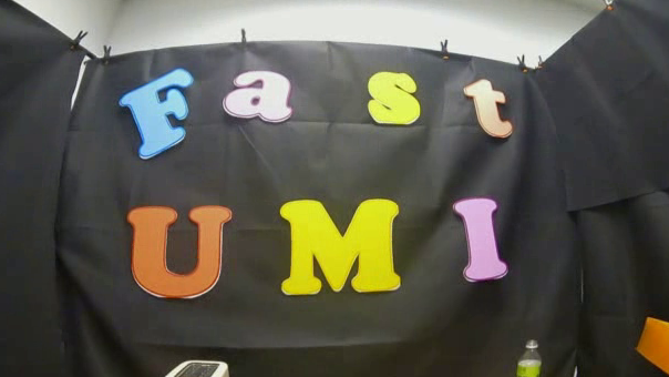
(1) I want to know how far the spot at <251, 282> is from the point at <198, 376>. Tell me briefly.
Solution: Roughly 0.352 m in a straight line.
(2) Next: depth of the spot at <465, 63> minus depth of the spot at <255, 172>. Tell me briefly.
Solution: Around 0.222 m deeper.
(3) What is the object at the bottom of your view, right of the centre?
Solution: A clear bottle with a green label or contents
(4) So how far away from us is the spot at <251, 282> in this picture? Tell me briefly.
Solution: The camera is 0.922 m from the spot at <251, 282>.
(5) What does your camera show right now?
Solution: Colourful letters spelling "Fast UMI" are displayed on a black cloth backdrop, with a few objects partly visible along the bottom and right edges.
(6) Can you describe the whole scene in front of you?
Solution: A black cloth backdrop hangs in front of a pale wall, with small dark clips along its top edge. Large cut-out letters in blue, pink, yellow and orange tones are arranged on it in two rows. At the bottom there are a partly visible white object with a dark panel and the top of a bottle, and something orange pokes in at the right edge.
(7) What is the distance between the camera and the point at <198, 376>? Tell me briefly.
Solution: 0.613 m from the camera.
